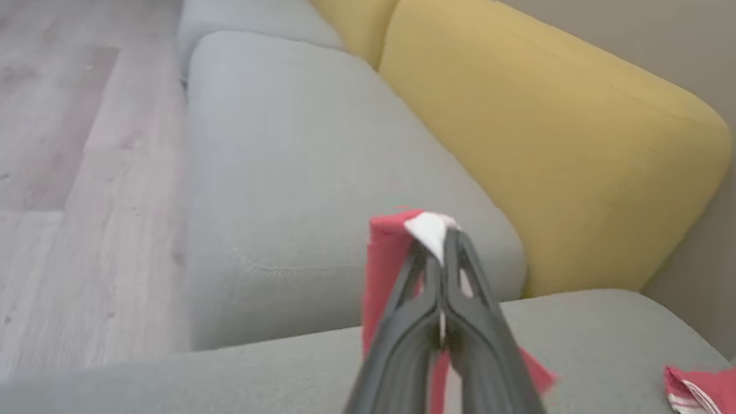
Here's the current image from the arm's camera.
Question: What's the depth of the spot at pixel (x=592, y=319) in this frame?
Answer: In camera coordinates, the spot at pixel (x=592, y=319) has a depth of 57.4 cm.

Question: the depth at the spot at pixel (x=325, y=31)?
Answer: The spot at pixel (x=325, y=31) is at a depth of 178.1 cm.

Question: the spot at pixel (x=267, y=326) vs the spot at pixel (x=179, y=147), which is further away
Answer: Checking the spot at pixel (x=267, y=326) against the spot at pixel (x=179, y=147), the farther from the camera turns out to be the spot at pixel (x=179, y=147).

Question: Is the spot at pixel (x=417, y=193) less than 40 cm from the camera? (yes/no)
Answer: no

